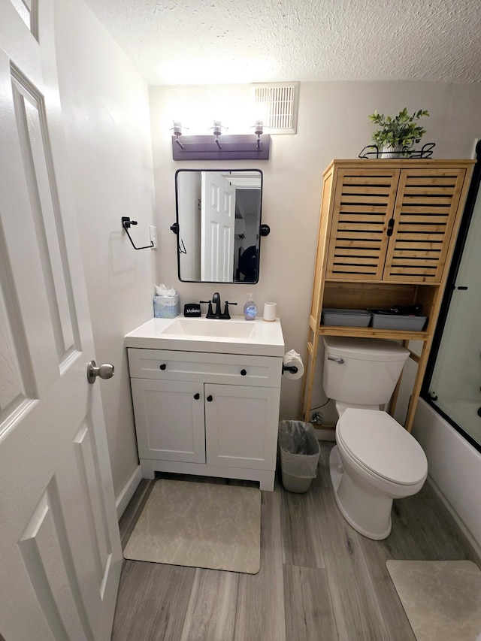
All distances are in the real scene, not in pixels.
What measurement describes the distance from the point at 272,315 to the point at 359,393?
702 mm

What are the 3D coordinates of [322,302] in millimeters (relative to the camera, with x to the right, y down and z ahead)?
(526, -115, 1682)

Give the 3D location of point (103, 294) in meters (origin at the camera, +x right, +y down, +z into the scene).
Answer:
(-0.60, -0.12, 1.16)

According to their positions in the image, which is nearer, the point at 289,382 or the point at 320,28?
the point at 320,28

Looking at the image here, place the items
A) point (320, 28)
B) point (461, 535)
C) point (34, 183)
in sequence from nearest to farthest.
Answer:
point (34, 183) < point (320, 28) < point (461, 535)

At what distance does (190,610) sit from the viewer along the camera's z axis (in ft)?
3.38

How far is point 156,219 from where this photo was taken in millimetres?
1716

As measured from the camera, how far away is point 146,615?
1015 mm

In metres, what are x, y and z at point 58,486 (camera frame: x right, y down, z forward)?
(-0.43, 0.39, 0.62)

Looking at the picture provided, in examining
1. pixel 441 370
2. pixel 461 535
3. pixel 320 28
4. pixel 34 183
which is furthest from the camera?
pixel 441 370

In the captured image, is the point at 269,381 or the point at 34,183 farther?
the point at 269,381

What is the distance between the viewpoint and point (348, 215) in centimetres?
136

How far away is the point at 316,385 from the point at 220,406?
81 centimetres

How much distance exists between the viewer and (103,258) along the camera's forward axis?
115 cm

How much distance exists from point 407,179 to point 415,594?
184 centimetres

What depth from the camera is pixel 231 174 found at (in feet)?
5.29

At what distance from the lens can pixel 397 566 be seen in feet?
3.89

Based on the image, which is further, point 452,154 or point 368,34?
point 452,154

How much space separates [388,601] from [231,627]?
642 millimetres

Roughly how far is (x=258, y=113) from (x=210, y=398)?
5.27 feet

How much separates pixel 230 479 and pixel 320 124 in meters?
2.16

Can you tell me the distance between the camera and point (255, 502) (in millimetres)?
1465

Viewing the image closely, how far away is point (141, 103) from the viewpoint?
1.47m
